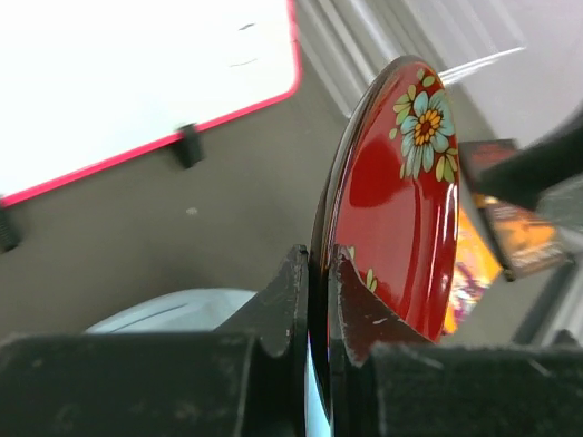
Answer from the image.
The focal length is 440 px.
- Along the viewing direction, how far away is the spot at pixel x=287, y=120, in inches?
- It's roughly 17.8 inches from the lens.
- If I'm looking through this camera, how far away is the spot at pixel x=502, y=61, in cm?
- It's roughly 65.4 centimeters from the lens.
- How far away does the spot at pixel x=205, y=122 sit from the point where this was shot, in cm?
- Its depth is about 36.3 centimeters.
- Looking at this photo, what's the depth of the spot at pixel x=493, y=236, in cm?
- Roughly 54.7 centimeters.
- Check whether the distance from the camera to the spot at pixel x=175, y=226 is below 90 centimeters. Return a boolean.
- true
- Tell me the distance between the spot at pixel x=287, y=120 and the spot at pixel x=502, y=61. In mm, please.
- approx 419 millimeters
